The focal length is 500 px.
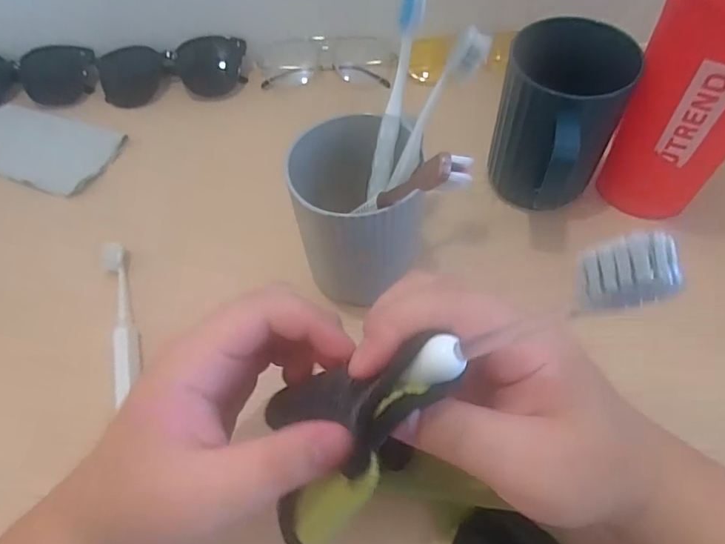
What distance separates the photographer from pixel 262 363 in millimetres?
265

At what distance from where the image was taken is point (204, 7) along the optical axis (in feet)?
3.00

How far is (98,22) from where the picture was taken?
30.44 inches

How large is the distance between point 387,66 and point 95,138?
0.27 metres

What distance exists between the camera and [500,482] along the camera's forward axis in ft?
0.57

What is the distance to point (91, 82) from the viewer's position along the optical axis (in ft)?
1.57

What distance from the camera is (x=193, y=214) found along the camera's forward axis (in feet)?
1.52

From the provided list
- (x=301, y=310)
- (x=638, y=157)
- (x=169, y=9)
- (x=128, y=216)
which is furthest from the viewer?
(x=169, y=9)

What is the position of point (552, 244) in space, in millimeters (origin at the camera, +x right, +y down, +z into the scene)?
(140, -20, 368)

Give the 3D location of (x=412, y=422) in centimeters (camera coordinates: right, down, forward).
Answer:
(1.8, 5.4, 18.0)

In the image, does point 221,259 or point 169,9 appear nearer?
point 221,259

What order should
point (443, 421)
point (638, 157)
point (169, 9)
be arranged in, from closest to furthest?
point (443, 421) → point (638, 157) → point (169, 9)

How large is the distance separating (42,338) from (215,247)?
35.6cm

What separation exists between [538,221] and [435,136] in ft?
0.37

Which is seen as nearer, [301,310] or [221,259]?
[301,310]

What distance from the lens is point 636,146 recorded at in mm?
351

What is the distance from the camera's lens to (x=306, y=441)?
0.18 meters

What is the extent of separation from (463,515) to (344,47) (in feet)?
1.33

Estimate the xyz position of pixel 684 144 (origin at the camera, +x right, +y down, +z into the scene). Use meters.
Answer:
(0.201, -0.079, 0.312)

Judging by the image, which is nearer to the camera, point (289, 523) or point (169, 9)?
point (289, 523)

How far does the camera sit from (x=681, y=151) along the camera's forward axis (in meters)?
0.32

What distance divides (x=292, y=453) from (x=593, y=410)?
111 millimetres

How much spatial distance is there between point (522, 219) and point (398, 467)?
0.21m
